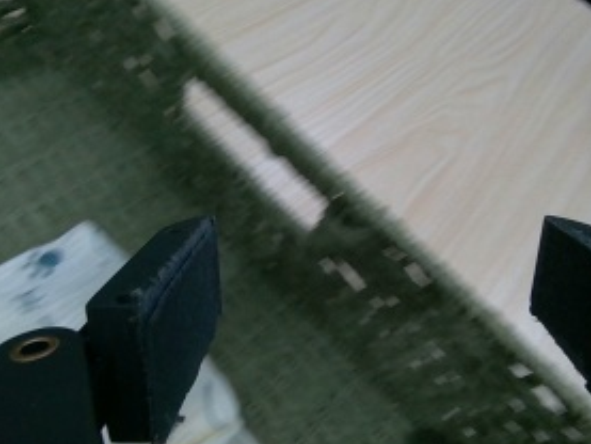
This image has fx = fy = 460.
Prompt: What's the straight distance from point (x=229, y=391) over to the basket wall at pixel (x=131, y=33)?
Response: ~6.5 in

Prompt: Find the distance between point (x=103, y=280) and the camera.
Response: ~9.2 in

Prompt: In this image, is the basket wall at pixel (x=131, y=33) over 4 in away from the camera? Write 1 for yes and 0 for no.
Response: 1

